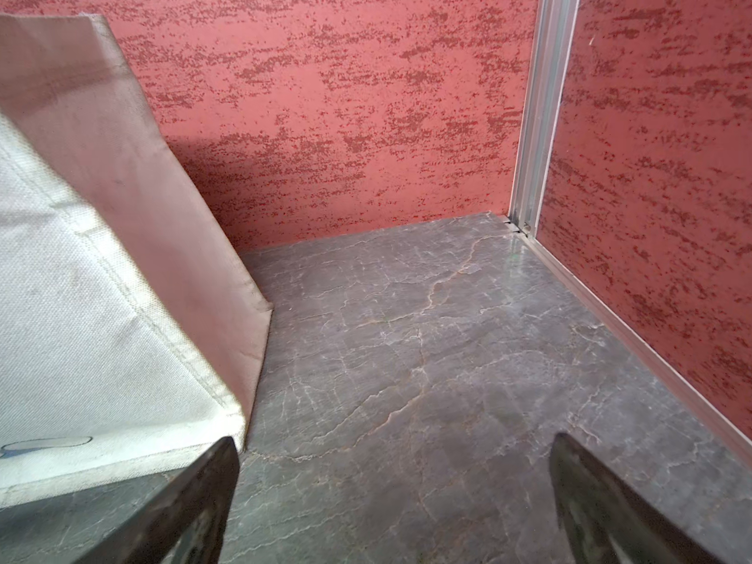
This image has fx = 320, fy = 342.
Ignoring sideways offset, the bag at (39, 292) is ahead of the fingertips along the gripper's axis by 5.5 cm.
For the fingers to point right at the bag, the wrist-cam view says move up.
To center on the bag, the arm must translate left.
